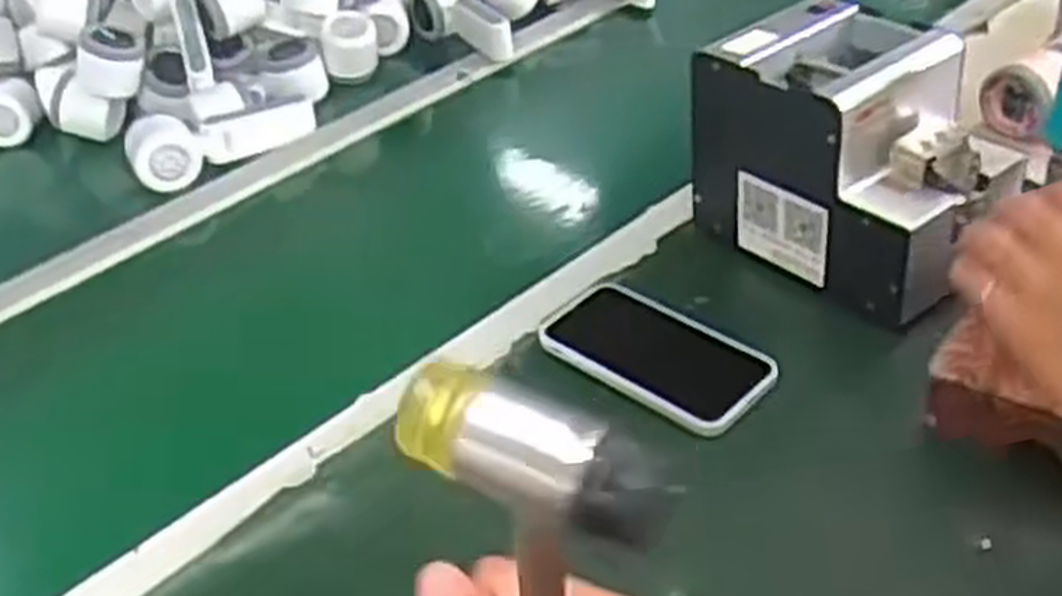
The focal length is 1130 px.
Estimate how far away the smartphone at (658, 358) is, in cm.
72.1
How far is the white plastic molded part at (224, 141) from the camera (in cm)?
102.5
